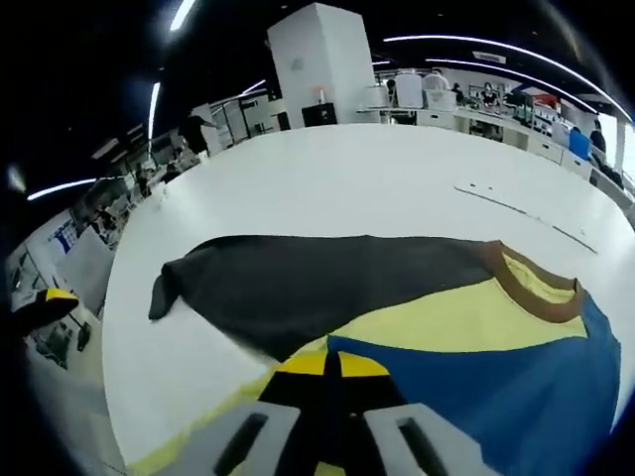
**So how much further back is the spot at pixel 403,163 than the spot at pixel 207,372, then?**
23.5 centimeters.

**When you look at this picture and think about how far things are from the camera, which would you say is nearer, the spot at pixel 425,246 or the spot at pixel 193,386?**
The spot at pixel 193,386.

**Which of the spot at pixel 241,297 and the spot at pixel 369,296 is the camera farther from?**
The spot at pixel 241,297.

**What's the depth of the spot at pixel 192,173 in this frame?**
92.4 centimeters.

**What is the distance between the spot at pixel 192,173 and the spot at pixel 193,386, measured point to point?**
117.1 centimeters.

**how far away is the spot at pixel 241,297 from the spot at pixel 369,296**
11.6 centimeters.

